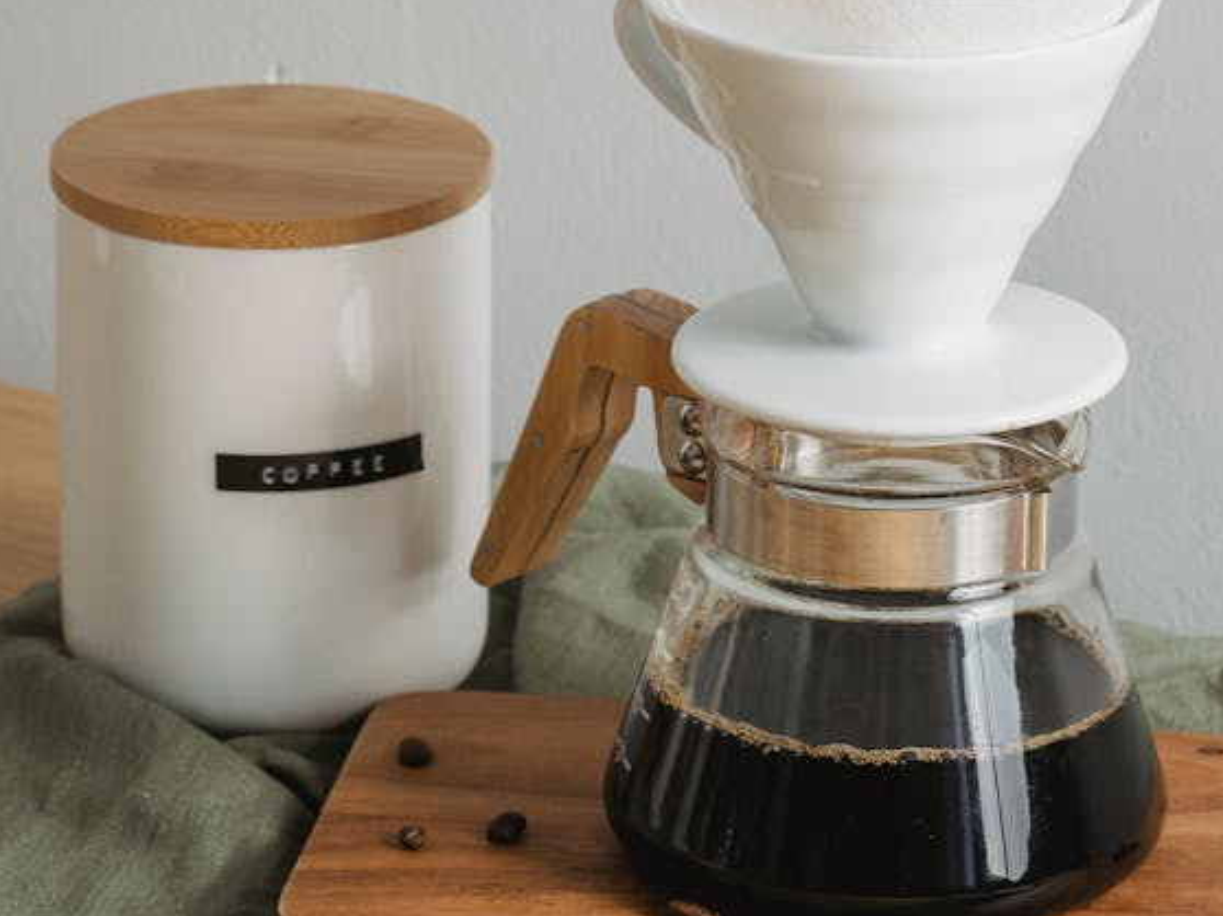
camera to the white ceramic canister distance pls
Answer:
Estimated at 40.3 inches.
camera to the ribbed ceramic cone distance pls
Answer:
Estimated at 34.8 inches.
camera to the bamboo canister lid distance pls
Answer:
Estimated at 41.7 inches.
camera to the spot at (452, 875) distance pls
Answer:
Estimated at 37.8 inches.
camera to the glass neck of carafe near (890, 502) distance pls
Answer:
Estimated at 36.2 inches.
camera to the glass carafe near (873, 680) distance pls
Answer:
Estimated at 36.1 inches.
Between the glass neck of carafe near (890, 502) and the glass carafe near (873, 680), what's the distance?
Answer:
About 1.5 inches apart.
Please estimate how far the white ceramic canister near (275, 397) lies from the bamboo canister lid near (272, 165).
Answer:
~2.6 inches
